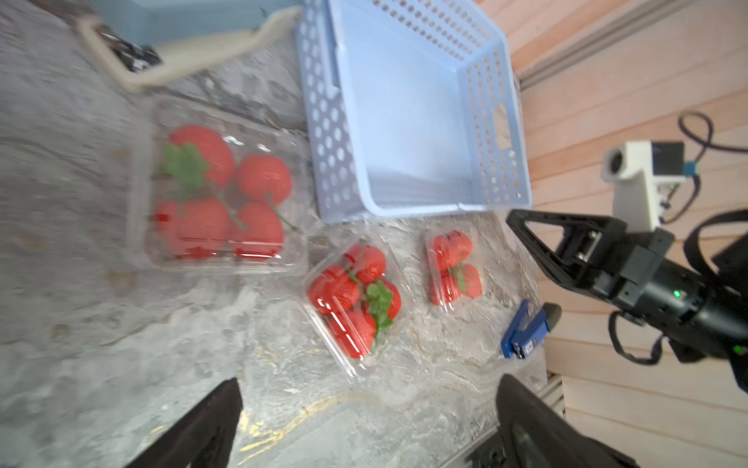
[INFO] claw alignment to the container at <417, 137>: Right 68 mm and up 42 mm
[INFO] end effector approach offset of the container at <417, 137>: 317 mm
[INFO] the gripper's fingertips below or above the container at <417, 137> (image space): Below
